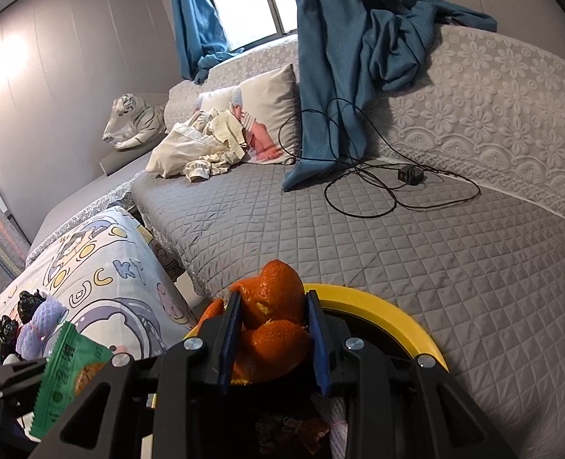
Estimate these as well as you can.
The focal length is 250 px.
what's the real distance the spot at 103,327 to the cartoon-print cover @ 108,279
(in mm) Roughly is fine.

112 millimetres

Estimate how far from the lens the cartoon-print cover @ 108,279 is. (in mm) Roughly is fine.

326 millimetres

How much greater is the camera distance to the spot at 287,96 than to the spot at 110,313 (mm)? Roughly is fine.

511 millimetres

